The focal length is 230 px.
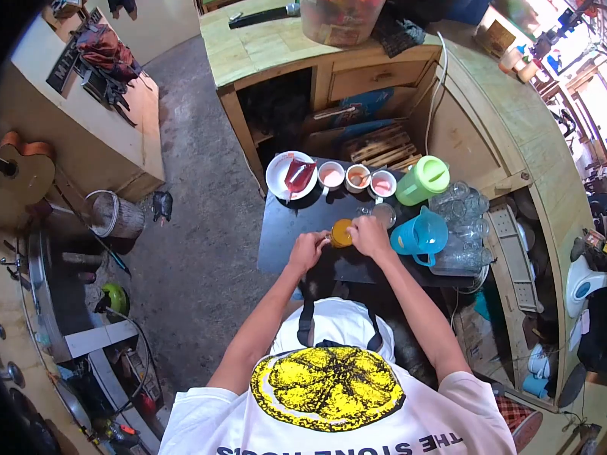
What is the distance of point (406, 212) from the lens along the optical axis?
750 mm

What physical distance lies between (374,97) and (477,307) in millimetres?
1414

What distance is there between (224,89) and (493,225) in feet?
3.630

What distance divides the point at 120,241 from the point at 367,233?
1862 millimetres

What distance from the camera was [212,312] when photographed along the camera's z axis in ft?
4.440

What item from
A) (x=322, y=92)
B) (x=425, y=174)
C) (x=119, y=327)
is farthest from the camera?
(x=119, y=327)

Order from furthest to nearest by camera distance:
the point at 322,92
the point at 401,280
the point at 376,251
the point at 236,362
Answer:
the point at 322,92, the point at 376,251, the point at 401,280, the point at 236,362

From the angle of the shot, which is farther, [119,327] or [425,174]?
[119,327]

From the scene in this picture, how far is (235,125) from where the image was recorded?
0.675m

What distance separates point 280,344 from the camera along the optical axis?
41.2 cm

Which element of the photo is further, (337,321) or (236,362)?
(337,321)

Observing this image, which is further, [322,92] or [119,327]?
[119,327]

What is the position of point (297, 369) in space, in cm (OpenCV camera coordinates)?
(-1.4, 19.9, 28.6)

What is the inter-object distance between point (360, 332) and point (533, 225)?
96.7 cm

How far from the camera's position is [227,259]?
4.569 ft

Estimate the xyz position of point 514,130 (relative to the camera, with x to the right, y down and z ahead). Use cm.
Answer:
(67.1, -32.4, 47.3)

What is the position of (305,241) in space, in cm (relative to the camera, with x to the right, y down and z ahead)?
(0.5, 3.3, 57.2)

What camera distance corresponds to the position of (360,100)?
796mm

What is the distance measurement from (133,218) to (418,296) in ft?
5.599

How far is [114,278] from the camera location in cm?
134.1

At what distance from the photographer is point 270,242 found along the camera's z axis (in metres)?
0.744

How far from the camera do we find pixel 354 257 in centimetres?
73.3

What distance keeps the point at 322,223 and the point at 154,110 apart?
188.3 centimetres
